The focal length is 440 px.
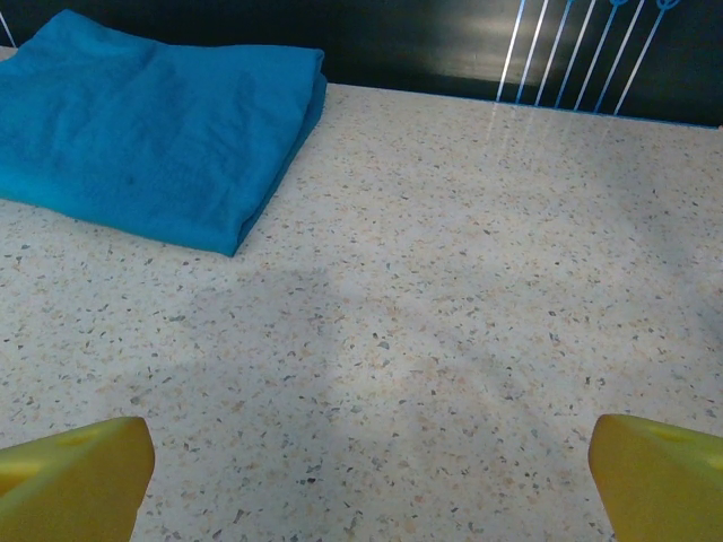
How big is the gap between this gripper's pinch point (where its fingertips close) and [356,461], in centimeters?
8.7

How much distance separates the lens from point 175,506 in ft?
0.516

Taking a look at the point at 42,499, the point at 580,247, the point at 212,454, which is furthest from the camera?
the point at 580,247

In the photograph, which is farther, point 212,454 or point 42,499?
point 212,454

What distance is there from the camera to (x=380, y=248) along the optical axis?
10.07 inches

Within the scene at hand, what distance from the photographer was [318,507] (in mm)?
159

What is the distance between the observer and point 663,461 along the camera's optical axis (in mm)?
72

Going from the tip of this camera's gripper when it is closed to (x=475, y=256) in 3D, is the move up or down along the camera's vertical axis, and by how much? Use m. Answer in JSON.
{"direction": "up", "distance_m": 0.045}

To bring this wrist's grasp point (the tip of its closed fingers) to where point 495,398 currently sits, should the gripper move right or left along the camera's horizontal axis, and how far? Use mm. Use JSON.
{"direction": "right", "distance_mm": 56}

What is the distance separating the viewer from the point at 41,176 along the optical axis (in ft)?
0.808

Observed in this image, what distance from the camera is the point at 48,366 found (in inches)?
7.61

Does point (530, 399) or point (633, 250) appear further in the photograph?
point (633, 250)

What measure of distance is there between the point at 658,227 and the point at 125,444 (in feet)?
1.027

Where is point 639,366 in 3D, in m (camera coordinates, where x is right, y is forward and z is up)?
(0.131, 0.207, -0.043)

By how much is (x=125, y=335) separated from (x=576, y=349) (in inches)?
8.46

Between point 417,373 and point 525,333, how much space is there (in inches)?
2.39

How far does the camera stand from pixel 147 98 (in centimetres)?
30.3

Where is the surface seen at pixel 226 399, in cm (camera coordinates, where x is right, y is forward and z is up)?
(-5.8, 18.7, -5.2)

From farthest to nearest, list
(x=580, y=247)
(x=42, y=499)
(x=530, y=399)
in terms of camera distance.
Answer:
(x=580, y=247) → (x=530, y=399) → (x=42, y=499)

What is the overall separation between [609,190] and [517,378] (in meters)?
0.183

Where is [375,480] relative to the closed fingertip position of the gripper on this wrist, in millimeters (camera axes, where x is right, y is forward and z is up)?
(3, 74, -43)

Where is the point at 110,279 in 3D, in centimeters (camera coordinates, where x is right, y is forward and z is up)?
(-13.3, 23.0, -0.2)

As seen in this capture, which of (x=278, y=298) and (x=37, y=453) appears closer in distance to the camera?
(x=37, y=453)

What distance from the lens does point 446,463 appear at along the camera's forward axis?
0.172 meters

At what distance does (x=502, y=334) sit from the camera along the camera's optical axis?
0.711 feet

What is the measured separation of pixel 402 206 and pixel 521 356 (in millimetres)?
123

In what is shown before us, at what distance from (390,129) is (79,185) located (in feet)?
0.721
